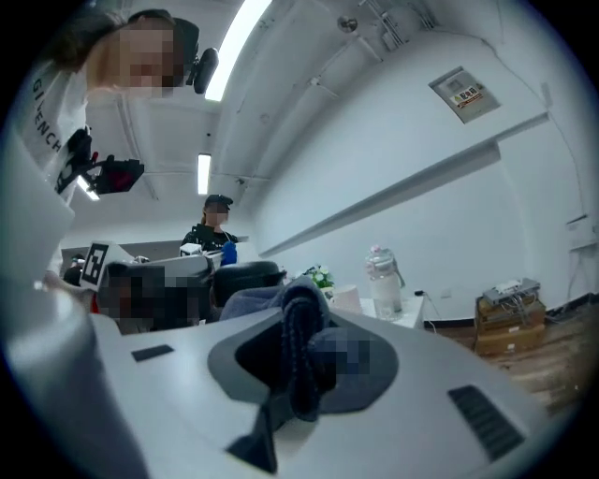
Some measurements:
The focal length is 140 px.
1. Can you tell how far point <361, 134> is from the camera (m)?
1.36
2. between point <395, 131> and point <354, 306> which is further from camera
point <395, 131>
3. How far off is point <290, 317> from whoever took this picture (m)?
0.08
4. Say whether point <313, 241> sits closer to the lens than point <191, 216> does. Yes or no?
yes
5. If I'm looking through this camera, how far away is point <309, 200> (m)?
2.17
